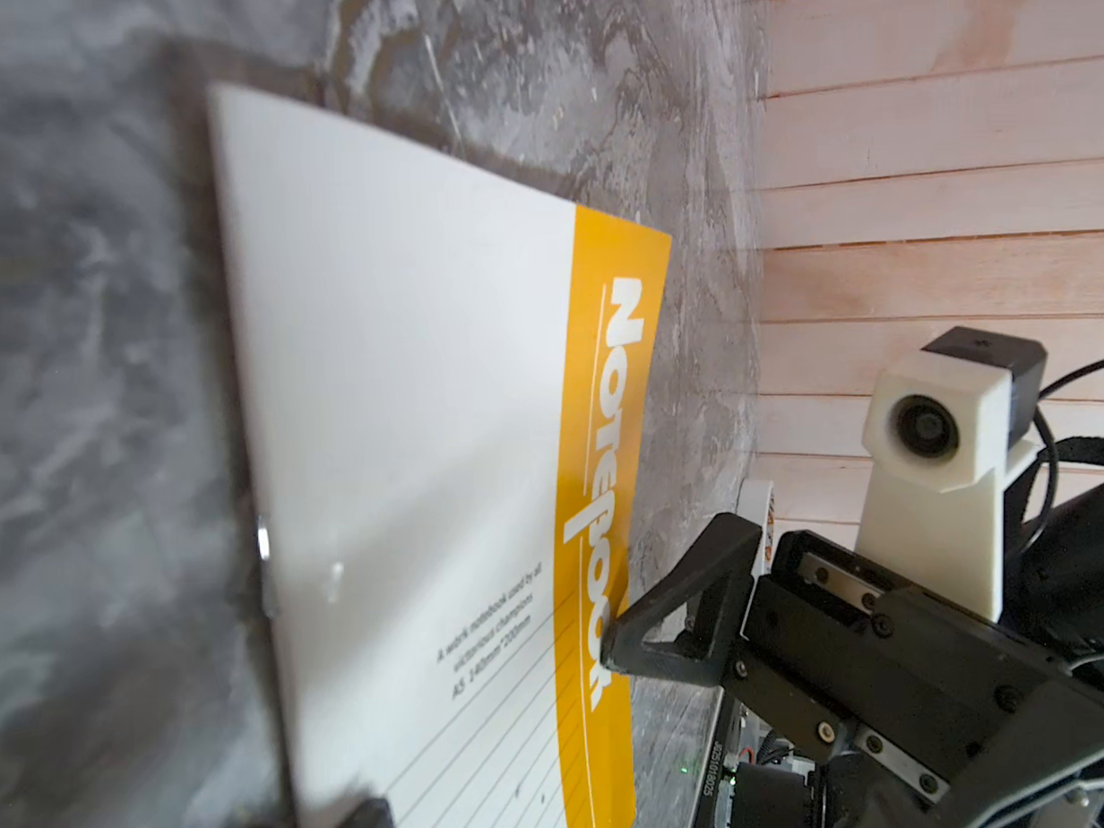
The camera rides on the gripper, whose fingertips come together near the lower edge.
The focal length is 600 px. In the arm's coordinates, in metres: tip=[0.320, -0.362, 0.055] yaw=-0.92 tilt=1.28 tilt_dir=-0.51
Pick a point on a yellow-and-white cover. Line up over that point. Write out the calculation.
Yellow-and-white cover: at (444, 306)
Spot straight below the gripper: (421, 771)
Gap right in the image ≈ 0.003 m
Gap up in the image ≈ 0.077 m
Image right, in the arm's axes = (cos(yaw), sin(yaw)) = (cos(-0.92), sin(-0.92)) = (0.606, -0.796)
Image up, in the arm's axes = (-sin(yaw), cos(yaw)) = (0.796, 0.606)
Move = gap right · image right + gap up · image up = 0.003 · (0.606, -0.796) + 0.077 · (0.796, 0.606) = (0.063, 0.044) m
Target = tip + move = (0.320, -0.362) + (0.063, 0.044) = (0.383, -0.318) m
Distance to move = √(0.063² + 0.044²) = 0.077 m
Lined up before moving (within 0.02 m)? 0.077 ≥ 0.02, so no
